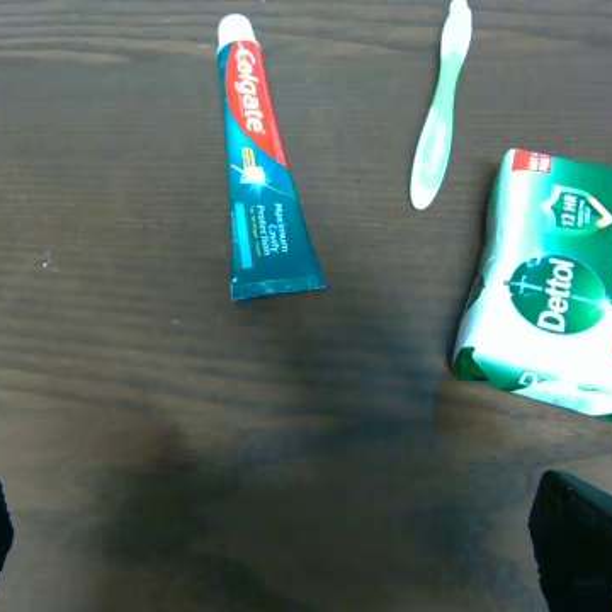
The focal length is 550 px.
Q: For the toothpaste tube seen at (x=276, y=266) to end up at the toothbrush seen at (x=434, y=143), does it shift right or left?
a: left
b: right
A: b
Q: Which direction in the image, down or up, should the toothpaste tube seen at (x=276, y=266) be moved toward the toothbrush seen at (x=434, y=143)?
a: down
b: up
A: b
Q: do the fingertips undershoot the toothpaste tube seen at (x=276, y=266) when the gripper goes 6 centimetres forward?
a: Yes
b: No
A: a
